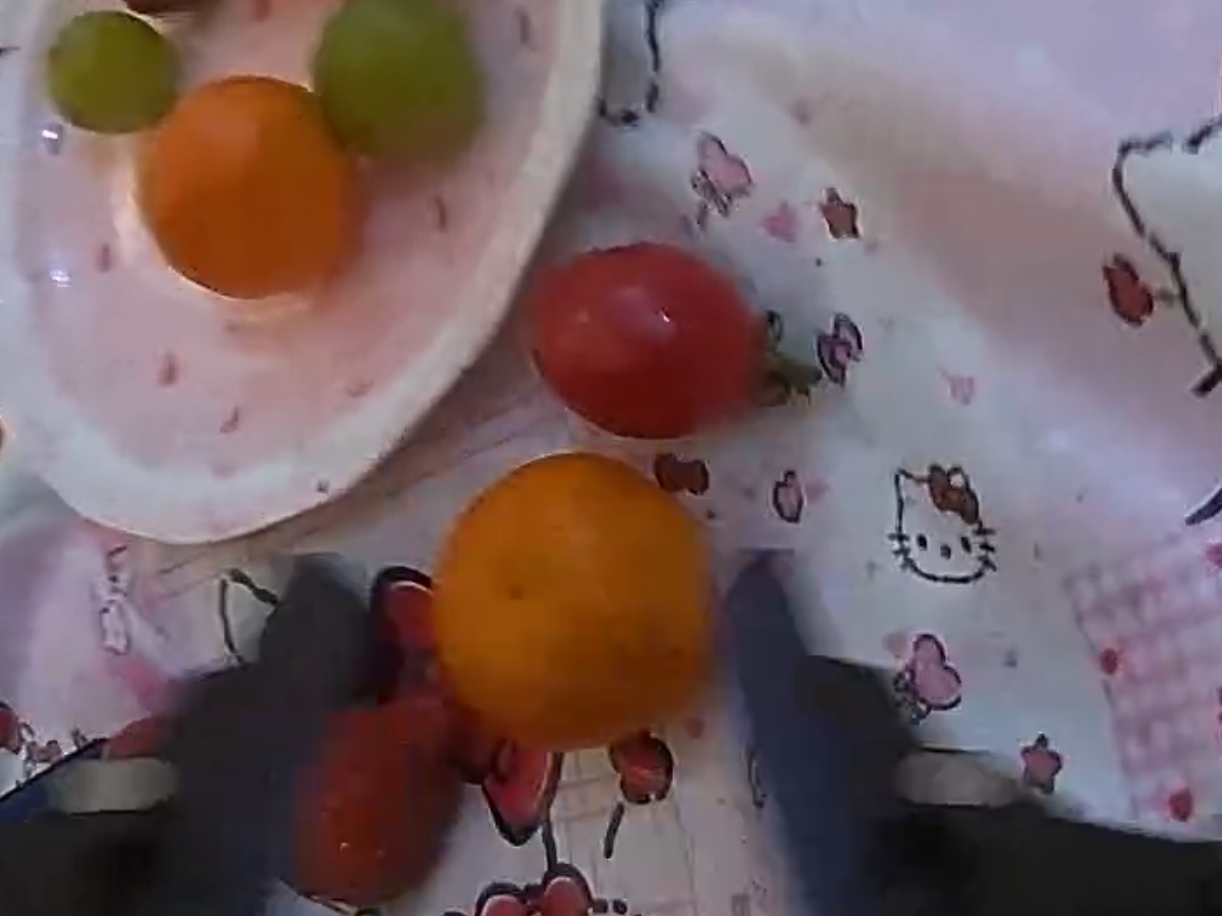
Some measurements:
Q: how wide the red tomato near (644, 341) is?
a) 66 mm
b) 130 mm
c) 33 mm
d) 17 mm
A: c
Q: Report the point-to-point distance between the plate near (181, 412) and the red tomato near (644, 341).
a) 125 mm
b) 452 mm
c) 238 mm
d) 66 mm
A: a
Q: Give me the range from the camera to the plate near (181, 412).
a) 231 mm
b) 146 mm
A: a
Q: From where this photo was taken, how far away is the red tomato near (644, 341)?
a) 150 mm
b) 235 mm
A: a
